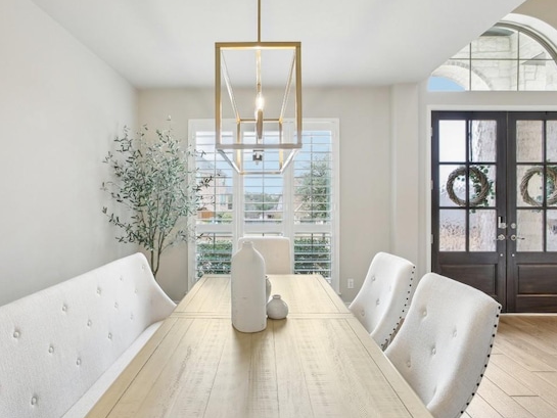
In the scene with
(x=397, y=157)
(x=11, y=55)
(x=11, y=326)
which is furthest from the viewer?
(x=397, y=157)

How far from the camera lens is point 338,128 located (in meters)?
4.14

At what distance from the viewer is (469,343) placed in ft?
4.06

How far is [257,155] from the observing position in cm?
192

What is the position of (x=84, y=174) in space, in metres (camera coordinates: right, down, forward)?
(-1.56, -0.28, 2.87)

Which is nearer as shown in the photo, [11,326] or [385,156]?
[11,326]

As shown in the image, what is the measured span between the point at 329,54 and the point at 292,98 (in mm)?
990

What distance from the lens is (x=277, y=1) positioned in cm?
232

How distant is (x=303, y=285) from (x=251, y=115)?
240 cm

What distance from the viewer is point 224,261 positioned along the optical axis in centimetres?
412

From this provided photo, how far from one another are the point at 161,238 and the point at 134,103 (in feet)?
5.02

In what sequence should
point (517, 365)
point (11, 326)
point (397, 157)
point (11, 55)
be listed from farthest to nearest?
point (397, 157), point (517, 365), point (11, 55), point (11, 326)

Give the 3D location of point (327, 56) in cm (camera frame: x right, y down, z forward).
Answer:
(43, -133, 323)

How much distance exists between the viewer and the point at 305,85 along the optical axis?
407 cm

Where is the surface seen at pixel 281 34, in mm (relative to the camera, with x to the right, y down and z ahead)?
(21, -1320, 2771)

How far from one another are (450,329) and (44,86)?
106 inches

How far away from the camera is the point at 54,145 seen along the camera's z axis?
8.12ft

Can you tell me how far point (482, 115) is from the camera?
412cm

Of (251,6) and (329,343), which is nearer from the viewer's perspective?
(329,343)

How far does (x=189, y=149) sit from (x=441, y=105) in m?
2.80

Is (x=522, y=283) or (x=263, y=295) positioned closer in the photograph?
(x=263, y=295)

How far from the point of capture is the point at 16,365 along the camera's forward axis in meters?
1.25

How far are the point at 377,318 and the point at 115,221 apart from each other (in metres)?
2.50
